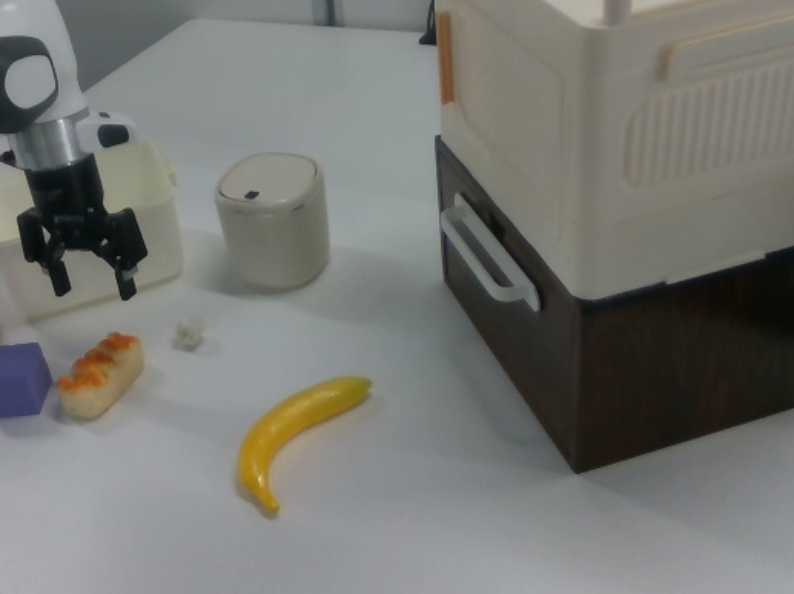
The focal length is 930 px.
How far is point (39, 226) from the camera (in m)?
1.045
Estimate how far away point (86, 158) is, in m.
1.004
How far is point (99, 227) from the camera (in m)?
1.002
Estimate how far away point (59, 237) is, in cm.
101.8
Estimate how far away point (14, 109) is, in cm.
85.8
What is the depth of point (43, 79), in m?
0.889
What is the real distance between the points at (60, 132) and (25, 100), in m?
0.085
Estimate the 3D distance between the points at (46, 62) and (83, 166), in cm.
12.8
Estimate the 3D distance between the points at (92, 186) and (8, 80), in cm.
17.6
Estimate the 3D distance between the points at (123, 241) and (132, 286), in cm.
6.4
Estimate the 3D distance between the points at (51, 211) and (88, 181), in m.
0.049
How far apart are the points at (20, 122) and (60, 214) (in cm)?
13.5
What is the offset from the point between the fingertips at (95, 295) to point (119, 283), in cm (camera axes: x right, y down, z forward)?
3.4, -1.6, -3.8
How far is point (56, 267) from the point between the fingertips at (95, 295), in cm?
5.6
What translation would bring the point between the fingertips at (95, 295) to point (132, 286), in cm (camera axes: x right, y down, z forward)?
4.7, -1.2, -2.8
